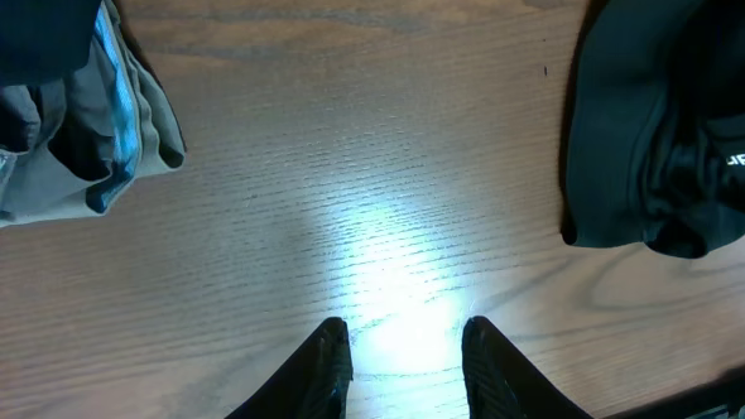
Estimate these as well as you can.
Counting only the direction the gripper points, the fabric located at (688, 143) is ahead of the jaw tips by 18.6 cm.
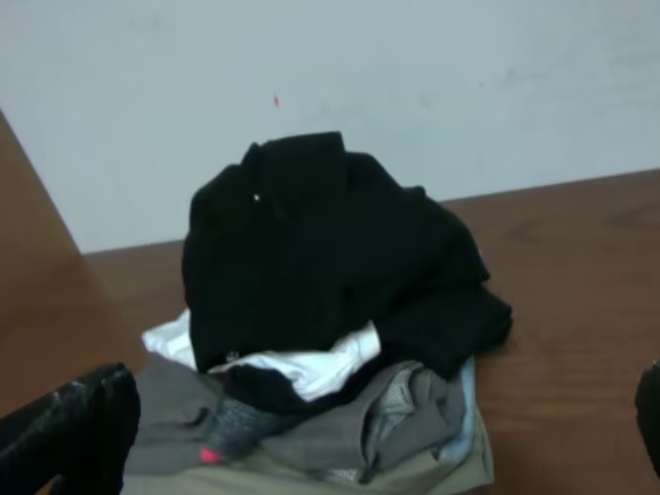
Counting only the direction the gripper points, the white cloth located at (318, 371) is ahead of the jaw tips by 17.1 cm.
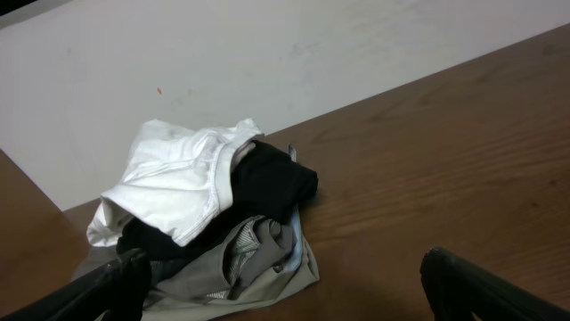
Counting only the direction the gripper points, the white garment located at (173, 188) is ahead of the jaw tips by 17.2 cm.
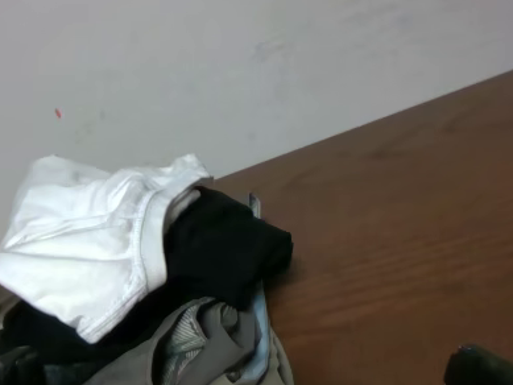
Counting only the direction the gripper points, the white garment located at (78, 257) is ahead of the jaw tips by 17.2 cm.
